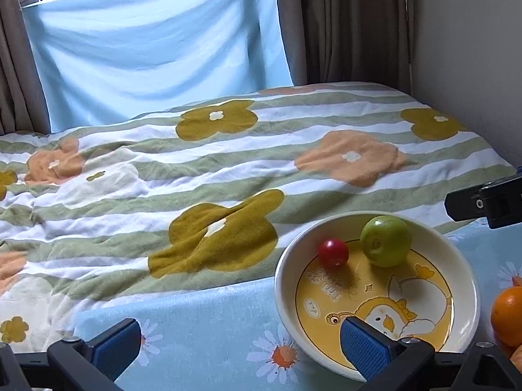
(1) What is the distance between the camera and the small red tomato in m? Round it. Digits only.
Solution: 0.33
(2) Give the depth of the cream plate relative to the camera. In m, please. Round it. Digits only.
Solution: 0.27
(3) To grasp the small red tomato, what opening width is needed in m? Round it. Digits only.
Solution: 0.03
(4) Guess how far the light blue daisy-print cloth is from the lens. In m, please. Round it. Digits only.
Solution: 0.31
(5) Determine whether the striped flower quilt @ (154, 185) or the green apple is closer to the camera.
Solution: green apple
